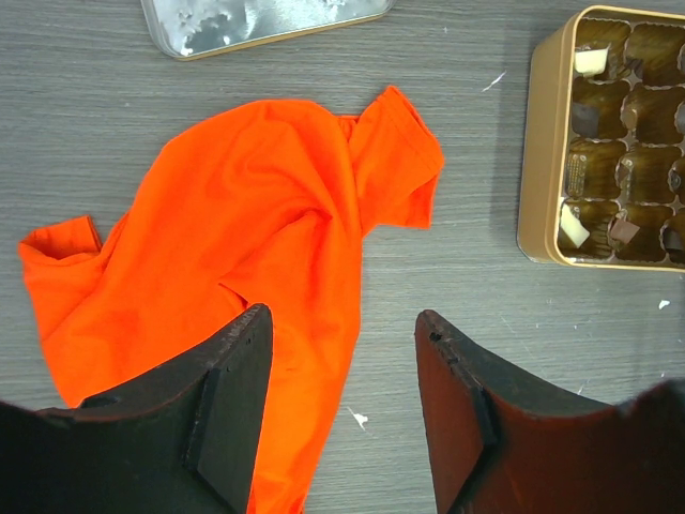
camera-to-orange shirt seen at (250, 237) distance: 342 mm.
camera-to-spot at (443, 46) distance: 362 mm.
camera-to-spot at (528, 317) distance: 384 mm.
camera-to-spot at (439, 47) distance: 362 mm.
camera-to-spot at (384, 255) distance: 370 mm.
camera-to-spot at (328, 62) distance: 355 mm.
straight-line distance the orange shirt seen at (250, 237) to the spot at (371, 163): 105 mm.
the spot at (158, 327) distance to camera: 349 mm.
